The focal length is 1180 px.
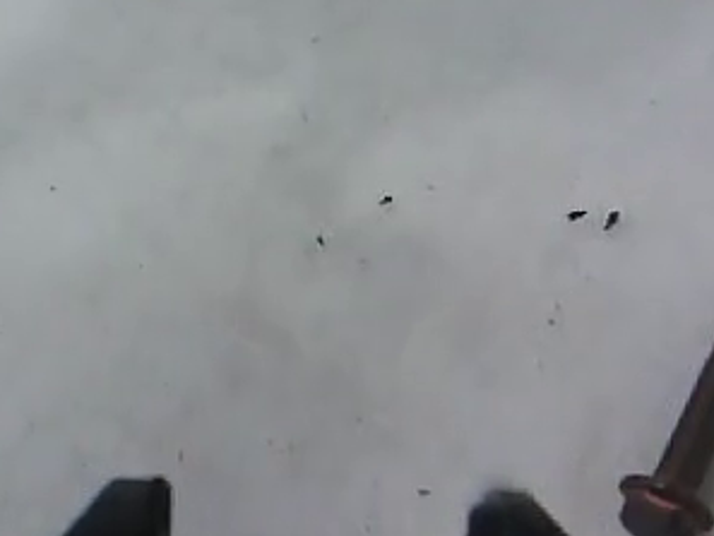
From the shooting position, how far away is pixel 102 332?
0.33m

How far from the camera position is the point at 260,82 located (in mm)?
355

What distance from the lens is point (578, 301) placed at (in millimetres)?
295

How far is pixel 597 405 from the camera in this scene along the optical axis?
0.28 metres

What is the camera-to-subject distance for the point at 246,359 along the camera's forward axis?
315 millimetres

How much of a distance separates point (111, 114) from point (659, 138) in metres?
0.17

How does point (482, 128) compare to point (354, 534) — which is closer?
point (354, 534)

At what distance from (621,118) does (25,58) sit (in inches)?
7.80

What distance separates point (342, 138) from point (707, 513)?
0.475 feet

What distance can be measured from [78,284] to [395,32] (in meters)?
0.12

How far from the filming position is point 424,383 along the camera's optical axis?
0.975 ft

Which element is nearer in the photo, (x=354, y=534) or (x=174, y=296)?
(x=354, y=534)

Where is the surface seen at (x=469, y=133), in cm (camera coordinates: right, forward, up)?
(3.1, 32.6, 3.7)

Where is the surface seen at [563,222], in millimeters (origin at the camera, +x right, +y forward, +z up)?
(53, 306, 12)

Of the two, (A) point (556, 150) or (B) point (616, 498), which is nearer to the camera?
(B) point (616, 498)

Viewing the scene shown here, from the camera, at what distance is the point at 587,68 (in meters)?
0.32

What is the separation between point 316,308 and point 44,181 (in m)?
0.11

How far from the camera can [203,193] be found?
0.34 metres

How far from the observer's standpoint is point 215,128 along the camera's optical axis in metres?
0.35

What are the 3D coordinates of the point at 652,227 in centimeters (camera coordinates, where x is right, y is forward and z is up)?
(7.4, 29.8, 1.0)

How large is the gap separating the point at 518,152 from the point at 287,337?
0.08 m
